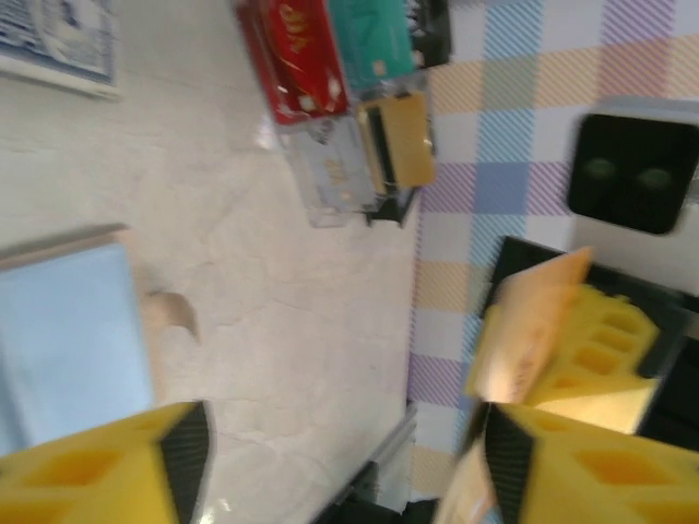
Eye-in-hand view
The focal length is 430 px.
Determine whether the blue patterned pack seen at (55, 38) is located at a distance greater than 12 centimetres from the camera. Answer: Yes.
Which sits closer to the camera, pixel (630, 259) or pixel (391, 98), in this frame? Answer: pixel (630, 259)
distance camera pixel (81, 321)
I need it in cm. Number only. Answer: 19.9
Depth to pixel (165, 54), please. I need it in cm. Number only. Answer: 24.1
Estimate how far from the lens pixel (240, 357) is. I need it in cm. Number only. Answer: 32.5
